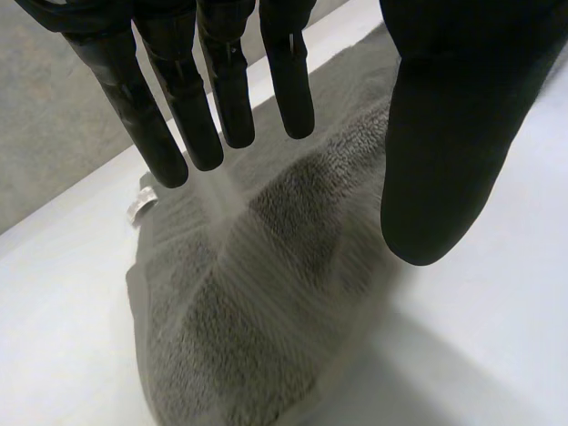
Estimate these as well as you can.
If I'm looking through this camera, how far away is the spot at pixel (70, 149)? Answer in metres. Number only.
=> 0.639
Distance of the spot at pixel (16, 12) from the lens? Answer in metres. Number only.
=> 0.548
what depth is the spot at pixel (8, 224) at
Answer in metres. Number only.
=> 0.629
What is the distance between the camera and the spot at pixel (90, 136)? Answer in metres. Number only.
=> 0.647
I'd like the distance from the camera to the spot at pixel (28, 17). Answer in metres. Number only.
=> 0.557
